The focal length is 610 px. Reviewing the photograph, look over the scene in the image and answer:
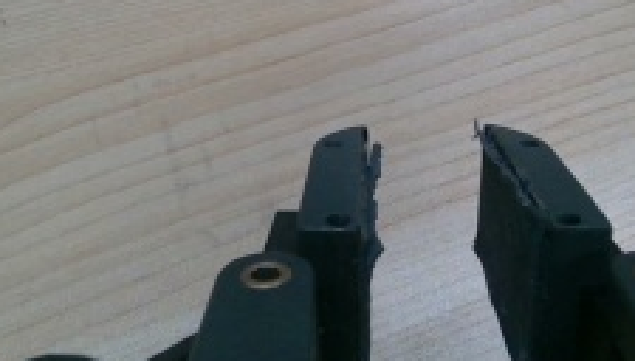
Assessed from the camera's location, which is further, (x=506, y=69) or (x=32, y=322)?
(x=506, y=69)

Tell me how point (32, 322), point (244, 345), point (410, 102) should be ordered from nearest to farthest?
point (244, 345) → point (32, 322) → point (410, 102)

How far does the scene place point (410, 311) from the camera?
147 millimetres

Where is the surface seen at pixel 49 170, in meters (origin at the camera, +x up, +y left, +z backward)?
(0.003, 0.072, -0.170)

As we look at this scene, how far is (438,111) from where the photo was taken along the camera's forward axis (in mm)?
175

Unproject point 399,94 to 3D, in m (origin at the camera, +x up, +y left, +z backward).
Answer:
(0.026, -0.024, -0.178)

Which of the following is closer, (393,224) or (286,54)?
(393,224)

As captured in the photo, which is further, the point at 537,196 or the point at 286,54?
the point at 286,54

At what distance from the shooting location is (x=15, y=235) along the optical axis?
161mm

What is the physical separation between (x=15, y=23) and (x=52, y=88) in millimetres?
32

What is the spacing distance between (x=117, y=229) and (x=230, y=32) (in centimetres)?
7.2

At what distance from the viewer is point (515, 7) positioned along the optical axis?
0.636ft

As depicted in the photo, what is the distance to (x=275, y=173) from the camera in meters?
0.167

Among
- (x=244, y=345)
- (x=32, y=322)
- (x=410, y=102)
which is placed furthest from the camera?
(x=410, y=102)

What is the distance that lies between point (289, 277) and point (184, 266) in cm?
8.5

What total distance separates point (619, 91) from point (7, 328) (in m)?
0.176

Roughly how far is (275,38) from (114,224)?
74 mm

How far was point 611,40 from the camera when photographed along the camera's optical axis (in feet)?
0.609

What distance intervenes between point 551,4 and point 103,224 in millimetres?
153

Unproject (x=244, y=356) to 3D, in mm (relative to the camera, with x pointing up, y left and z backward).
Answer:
(-18, 7, -64)

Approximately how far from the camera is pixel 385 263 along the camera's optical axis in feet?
0.502

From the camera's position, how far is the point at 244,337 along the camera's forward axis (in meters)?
0.066

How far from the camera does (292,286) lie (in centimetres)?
7.4
